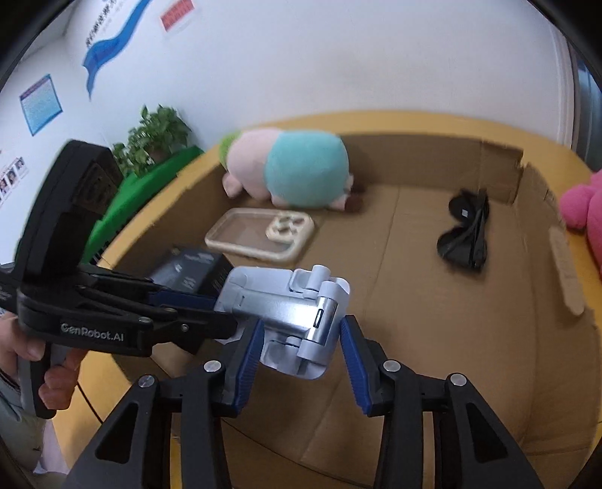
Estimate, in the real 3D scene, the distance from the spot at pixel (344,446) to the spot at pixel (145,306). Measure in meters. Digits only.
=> 0.160
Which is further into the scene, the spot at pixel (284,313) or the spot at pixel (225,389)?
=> spot at pixel (284,313)
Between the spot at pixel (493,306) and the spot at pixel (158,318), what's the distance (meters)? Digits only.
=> 0.254
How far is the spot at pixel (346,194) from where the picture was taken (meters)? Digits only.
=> 0.273
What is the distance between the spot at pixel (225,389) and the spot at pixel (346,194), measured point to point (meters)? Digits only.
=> 0.254
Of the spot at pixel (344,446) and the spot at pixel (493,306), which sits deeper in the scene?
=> spot at pixel (493,306)
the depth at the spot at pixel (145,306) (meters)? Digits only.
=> 0.120
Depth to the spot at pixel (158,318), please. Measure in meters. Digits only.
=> 0.120
